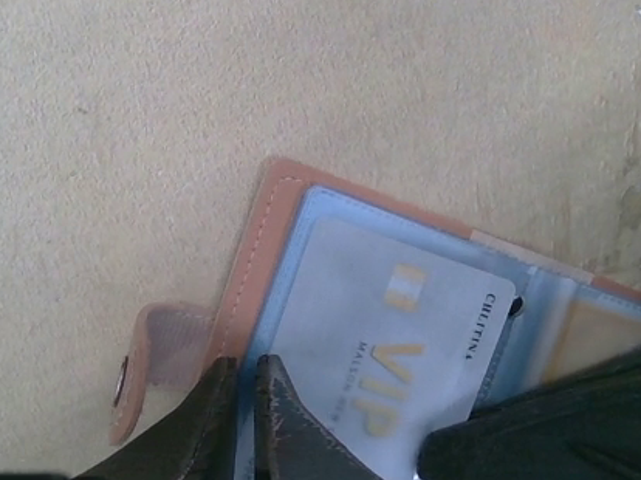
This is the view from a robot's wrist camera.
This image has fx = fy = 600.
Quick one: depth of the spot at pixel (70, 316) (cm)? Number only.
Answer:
14.1
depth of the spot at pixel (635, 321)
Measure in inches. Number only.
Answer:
6.7
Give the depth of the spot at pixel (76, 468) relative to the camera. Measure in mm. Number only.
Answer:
145
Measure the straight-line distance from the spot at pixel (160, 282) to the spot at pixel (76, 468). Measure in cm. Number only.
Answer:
5.2
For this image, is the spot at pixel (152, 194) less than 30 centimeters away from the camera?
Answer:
Yep
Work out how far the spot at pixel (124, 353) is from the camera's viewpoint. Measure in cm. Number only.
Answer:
14.5
